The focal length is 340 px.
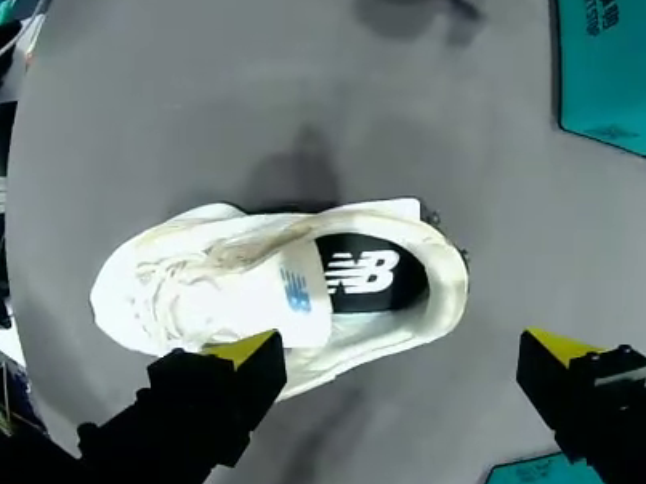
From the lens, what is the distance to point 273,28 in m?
0.247

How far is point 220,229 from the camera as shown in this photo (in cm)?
21.8

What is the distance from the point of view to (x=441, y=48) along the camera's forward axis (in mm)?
244

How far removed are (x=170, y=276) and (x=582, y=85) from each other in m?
0.360

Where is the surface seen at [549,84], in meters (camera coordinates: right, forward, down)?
(0.207, 0.243, -0.150)

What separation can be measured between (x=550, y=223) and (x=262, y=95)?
0.915 feet

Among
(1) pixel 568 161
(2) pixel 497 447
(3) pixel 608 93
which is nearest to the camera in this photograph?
(3) pixel 608 93

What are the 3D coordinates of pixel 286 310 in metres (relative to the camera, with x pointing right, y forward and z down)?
(-0.023, 0.201, 0.040)

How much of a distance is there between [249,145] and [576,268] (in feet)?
1.061

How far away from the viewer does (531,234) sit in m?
0.262

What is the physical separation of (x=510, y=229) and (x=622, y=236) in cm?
15.4

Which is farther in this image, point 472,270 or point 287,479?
point 287,479

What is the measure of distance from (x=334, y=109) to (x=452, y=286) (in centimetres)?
16.7

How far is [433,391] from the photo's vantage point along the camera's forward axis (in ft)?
0.938

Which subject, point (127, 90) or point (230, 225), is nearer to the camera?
point (230, 225)

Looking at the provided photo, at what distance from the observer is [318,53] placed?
0.249 meters

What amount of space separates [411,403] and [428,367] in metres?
0.041

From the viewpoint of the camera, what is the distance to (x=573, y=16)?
204mm

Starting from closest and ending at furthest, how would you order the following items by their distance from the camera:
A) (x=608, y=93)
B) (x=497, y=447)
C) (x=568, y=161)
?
(x=608, y=93)
(x=568, y=161)
(x=497, y=447)

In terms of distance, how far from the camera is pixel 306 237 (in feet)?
0.618

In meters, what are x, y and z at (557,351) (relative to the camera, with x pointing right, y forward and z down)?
(0.062, 0.074, 0.032)

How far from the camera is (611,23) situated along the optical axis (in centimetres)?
15.5

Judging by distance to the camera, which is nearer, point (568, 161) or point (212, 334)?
point (212, 334)
